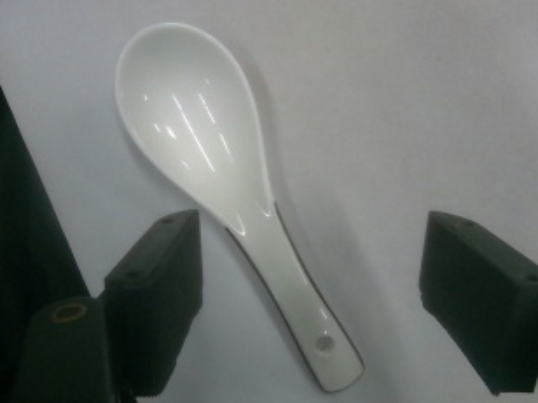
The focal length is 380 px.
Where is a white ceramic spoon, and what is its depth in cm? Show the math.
Location: (184, 93)
Endpoints: (148, 28), (331, 391)
Size in the image = sqrt((331 - 148)**2 + (391 - 28)**2) = 407 px
Actual size ~ 13.2 cm
Depth = focal length * actual size / size in the image = 380 * 13.2 / 407 = 12.3 cm
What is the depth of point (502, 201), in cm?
14.0
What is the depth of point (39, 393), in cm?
5.0
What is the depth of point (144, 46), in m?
0.118
